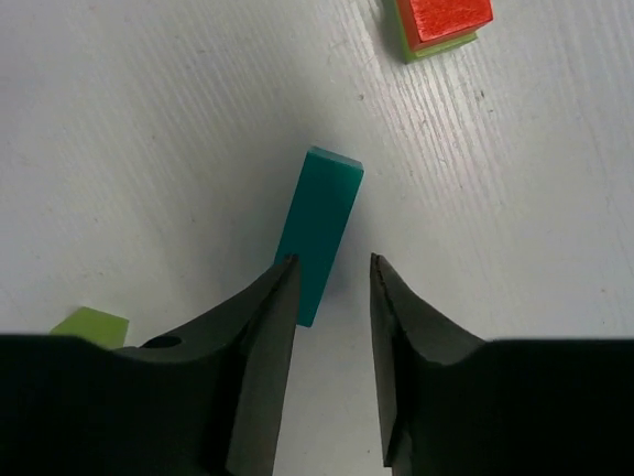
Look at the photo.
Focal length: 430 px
If the lime-green bottom block located at (101, 327) were knocked directly away from the teal bar, would it slide toward the left or right edge of the picture?
Answer: left
If you cut the photo vertically between the teal bar and the lime-green bottom block located at (101, 327), would the lime-green bottom block located at (101, 327) be on the left-hand piece?
Answer: yes
